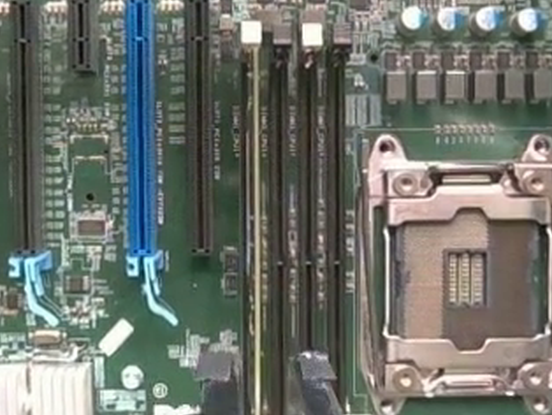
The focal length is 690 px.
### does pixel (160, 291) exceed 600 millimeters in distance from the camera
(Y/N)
N.

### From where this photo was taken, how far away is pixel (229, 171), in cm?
25.0 centimeters.

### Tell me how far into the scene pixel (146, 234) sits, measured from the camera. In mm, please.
241 millimeters.

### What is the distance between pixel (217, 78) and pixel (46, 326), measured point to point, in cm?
11.0 centimeters.

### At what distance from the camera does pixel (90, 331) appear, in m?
0.251 meters.

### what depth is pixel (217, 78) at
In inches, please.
9.7 inches.

